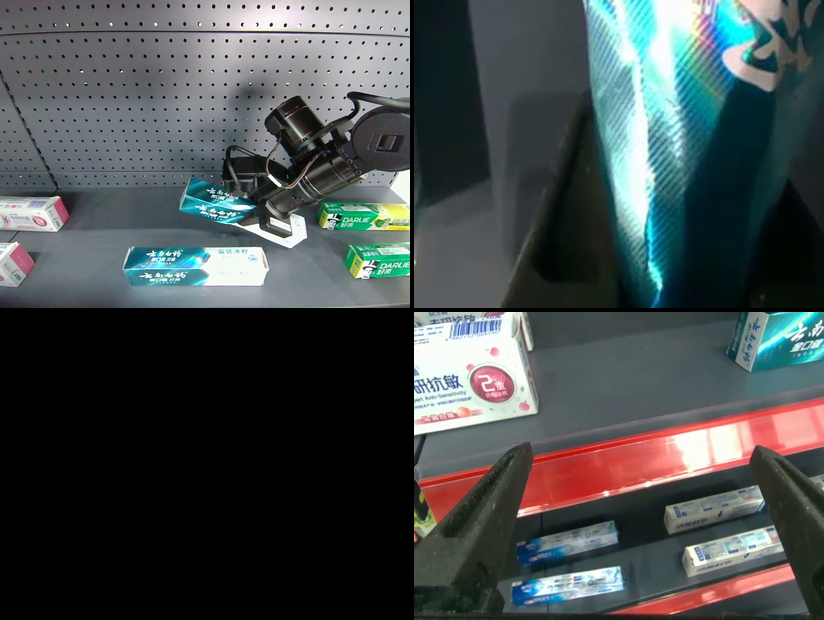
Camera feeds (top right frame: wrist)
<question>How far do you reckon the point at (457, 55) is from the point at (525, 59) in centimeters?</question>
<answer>2.0</answer>
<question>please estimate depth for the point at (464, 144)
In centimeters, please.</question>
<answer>17.1</answer>
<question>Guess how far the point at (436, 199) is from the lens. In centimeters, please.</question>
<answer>17.2</answer>
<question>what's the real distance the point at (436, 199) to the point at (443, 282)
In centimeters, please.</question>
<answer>2.6</answer>
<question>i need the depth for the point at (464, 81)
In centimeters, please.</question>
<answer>16.8</answer>
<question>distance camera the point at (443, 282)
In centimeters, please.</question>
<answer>17.8</answer>
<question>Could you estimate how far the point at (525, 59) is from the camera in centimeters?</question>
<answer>17.2</answer>
